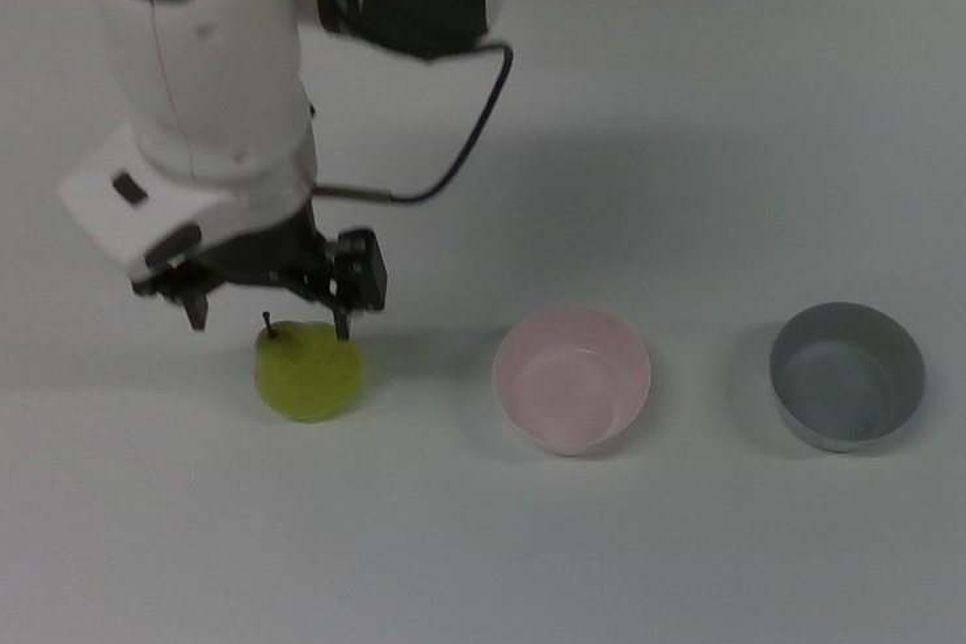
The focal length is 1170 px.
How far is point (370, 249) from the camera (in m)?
0.727
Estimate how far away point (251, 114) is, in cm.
55.2
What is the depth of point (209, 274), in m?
0.716
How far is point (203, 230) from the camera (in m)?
0.605
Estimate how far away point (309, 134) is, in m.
0.615
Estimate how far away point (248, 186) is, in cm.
59.5
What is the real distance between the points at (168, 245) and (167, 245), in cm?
0.1
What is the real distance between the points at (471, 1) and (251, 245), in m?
0.187
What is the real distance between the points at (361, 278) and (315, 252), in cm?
3.2
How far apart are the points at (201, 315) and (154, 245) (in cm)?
19.0
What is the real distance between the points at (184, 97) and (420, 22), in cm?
12.0
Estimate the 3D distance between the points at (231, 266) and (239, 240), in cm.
2.8
